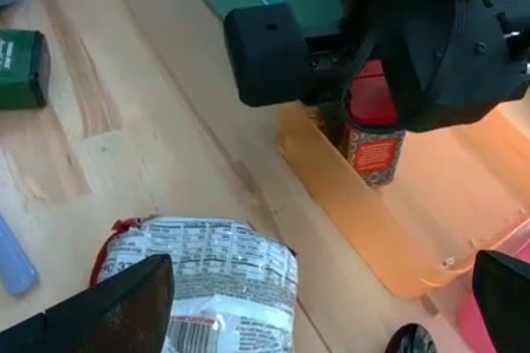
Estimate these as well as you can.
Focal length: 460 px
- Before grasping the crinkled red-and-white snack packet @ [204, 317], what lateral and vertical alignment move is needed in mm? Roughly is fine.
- 58 mm left, then 88 mm down.
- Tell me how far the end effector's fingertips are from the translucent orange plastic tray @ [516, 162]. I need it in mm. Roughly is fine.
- 372 mm.
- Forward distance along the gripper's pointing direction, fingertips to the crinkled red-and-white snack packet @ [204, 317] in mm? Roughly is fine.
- 109 mm.
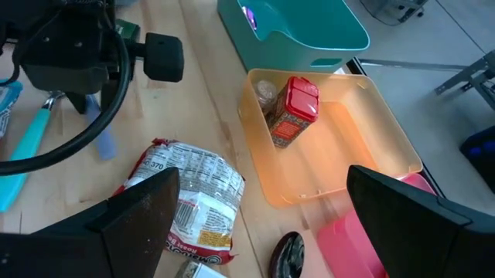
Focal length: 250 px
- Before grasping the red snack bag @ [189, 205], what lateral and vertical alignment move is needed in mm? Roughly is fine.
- 67 mm left, then 95 mm down.
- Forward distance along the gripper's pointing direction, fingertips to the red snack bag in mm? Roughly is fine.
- 114 mm.
